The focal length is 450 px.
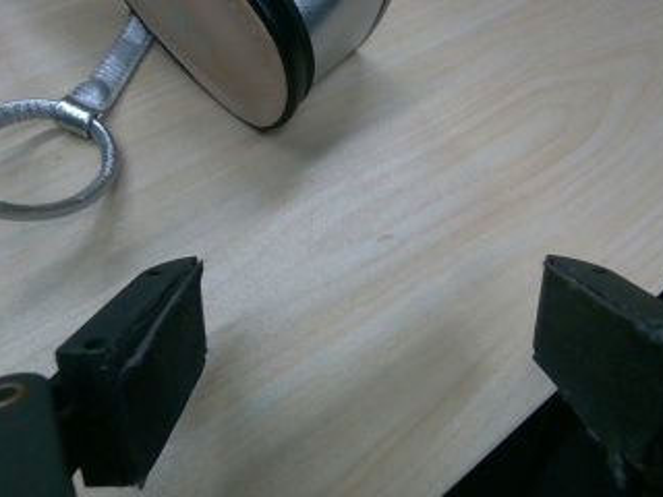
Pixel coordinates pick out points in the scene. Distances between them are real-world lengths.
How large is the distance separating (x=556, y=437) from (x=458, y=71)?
0.410ft

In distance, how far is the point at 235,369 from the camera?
0.112m

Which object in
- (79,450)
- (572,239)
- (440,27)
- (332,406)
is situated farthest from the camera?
(440,27)

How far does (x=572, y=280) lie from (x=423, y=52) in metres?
0.117

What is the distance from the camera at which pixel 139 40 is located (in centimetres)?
15.1

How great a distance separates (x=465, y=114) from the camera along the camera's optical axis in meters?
0.155

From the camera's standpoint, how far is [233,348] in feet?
0.374

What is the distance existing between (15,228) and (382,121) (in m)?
0.113

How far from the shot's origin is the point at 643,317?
6.6 cm

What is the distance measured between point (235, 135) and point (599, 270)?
0.107m

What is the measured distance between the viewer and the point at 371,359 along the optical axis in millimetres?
116

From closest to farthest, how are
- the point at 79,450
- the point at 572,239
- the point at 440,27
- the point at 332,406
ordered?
the point at 79,450
the point at 332,406
the point at 572,239
the point at 440,27

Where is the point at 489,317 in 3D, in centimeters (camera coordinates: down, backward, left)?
(1.9, -12.4, -4.4)

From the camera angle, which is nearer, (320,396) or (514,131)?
(320,396)

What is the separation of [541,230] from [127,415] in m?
0.124

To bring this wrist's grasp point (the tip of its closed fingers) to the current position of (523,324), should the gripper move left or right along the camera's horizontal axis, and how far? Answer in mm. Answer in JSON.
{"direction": "right", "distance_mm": 43}

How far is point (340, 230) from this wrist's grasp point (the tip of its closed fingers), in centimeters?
2.3

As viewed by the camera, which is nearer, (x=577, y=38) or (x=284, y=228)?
(x=284, y=228)

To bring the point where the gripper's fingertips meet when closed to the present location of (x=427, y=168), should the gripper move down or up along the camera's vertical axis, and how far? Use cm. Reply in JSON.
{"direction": "up", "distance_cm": 3.3}

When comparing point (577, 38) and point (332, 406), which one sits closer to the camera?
point (332, 406)

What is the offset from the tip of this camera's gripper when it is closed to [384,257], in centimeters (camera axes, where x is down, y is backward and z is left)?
(-0.5, -1.5, -0.4)

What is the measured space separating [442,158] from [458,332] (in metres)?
0.058

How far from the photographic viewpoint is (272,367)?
113 mm

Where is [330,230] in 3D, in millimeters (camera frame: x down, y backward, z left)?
(-5, -131, 0)

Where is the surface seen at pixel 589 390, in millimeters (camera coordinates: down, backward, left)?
(25, -78, -45)

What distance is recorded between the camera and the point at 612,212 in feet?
0.470

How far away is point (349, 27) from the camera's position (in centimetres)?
12.8
